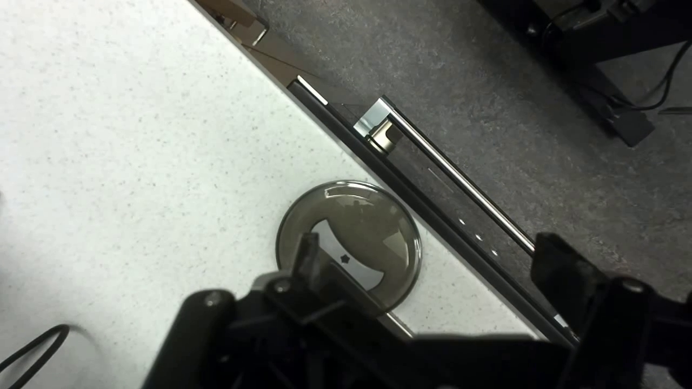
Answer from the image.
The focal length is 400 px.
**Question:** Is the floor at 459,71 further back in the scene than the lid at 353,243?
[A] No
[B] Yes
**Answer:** [B] Yes

